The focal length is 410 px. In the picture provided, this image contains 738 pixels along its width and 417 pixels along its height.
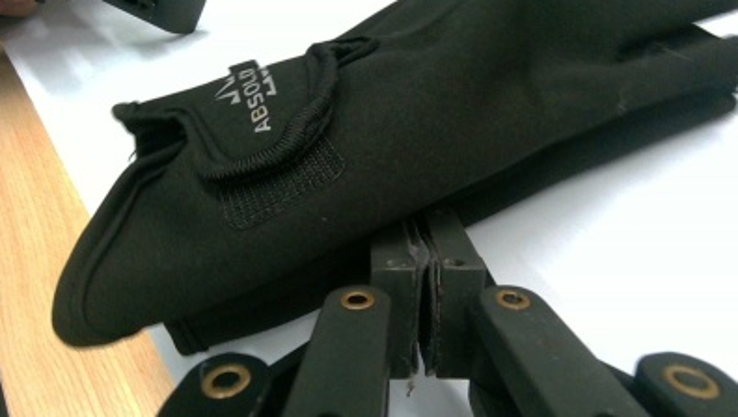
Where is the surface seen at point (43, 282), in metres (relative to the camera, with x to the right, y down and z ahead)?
(-0.109, 0.025, 0.136)

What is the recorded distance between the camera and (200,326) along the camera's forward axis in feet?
0.312

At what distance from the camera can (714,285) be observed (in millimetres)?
101

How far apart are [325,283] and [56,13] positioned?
0.786ft

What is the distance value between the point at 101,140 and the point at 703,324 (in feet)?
0.689

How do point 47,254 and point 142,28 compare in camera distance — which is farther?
point 142,28

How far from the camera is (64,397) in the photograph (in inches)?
4.52

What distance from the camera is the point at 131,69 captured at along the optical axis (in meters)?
0.190

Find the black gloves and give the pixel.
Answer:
(399, 136)

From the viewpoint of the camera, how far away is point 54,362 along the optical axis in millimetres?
120

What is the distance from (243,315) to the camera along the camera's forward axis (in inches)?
3.78

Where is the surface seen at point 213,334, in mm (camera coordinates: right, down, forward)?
(-37, 30, 96)

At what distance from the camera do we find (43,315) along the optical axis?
0.129 m

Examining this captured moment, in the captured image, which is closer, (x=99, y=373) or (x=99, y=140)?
(x=99, y=373)

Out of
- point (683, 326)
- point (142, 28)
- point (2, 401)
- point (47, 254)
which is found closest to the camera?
point (683, 326)

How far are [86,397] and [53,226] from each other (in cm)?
6.8

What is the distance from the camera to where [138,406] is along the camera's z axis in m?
0.108
